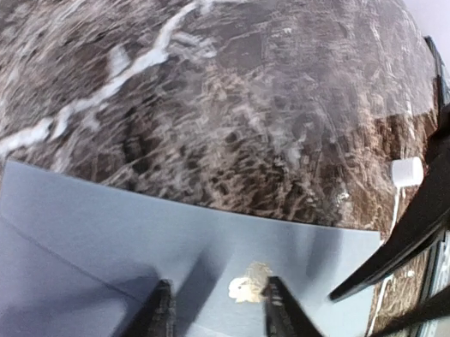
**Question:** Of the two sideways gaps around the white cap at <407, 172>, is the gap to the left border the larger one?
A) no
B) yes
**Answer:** B) yes

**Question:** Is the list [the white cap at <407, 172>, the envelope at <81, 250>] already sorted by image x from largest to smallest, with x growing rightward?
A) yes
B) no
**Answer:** A) yes

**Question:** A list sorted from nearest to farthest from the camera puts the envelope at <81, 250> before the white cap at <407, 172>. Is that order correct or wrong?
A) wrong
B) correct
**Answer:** B) correct

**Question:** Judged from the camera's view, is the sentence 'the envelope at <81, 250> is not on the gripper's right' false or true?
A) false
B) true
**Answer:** B) true

